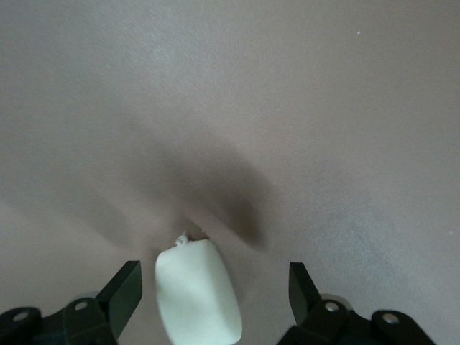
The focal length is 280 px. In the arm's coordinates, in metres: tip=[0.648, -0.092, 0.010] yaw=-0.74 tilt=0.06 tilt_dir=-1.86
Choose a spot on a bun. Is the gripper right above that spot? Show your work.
Bun: at (198, 294)
Spot straight below the gripper: (214, 280)
Offset right in the picture ≈ -0.008 m
Offset up in the picture ≈ 0.002 m
Picture right, in the arm's axes = (cos(yaw), sin(yaw)) = (cos(-0.74), sin(-0.74)) = (0.738, -0.674)
Picture up, in the arm's axes = (-sin(yaw), cos(yaw)) = (0.674, 0.738)
Move = offset right × picture right + offset up × picture up = -0.008 × (0.738, -0.674) + 0.002 × (0.674, 0.738) = (-0.005, 0.007) m
Goal = tip + move = (0.648, -0.092) + (-0.005, 0.007) = (0.643, -0.085) m
Length of the move = √((-0.005)² + 0.007²) = 0.009 m
Lined up (within 0.02 m)? 0.009 < 0.02, so yes
